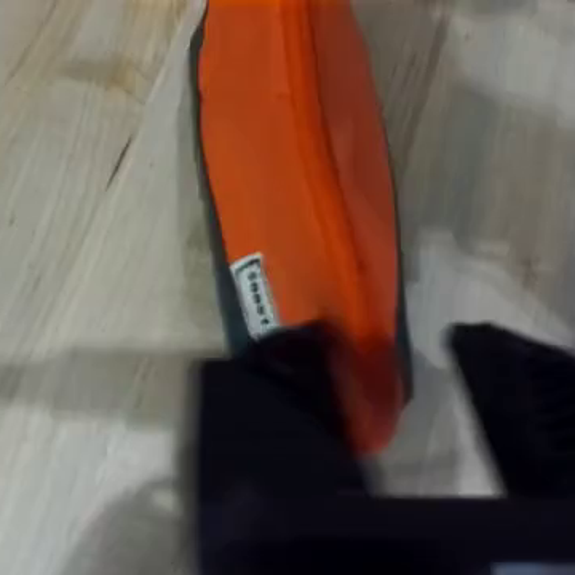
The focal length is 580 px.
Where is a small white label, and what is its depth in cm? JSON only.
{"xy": [248, 269], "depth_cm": 22.8}
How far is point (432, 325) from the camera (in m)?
0.283
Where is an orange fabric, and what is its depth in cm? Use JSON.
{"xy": [289, 117], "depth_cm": 20.4}
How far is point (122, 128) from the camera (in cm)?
28.8
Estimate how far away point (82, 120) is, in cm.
28.6
